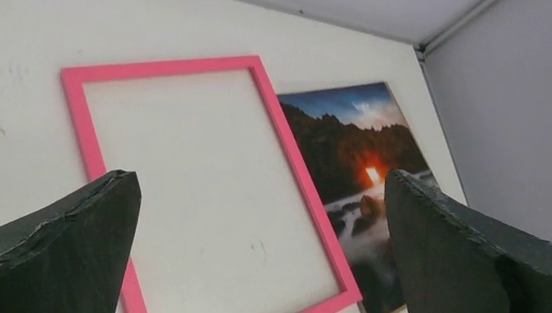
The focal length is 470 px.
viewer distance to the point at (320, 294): 68.8 cm
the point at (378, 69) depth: 94.0 cm
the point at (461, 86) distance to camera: 102.9 cm
